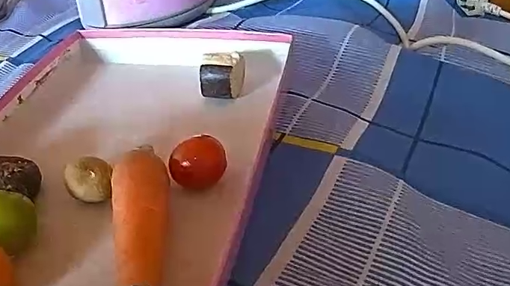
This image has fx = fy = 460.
If you scatter-plot the objects' pixel coordinates on matplotlib's default y-up axes without inverting them, which of the carrot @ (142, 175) or the green fruit @ (4, 219) is plotted higher? the green fruit
If someone looked at this image through the back of the sheet, on which side of the carrot would they see the green fruit @ (4, 219), right or left? right
Which side of the green fruit @ (4, 219) is the midpoint between the carrot and the green fruit @ (4, 219), left or right? right
Of the right or left border of the picture, which does the pink-rimmed tray @ (113, 91) sit away from? right
Swinging the camera left or right: which one points it more at the pink-rimmed tray @ (113, 91)? left
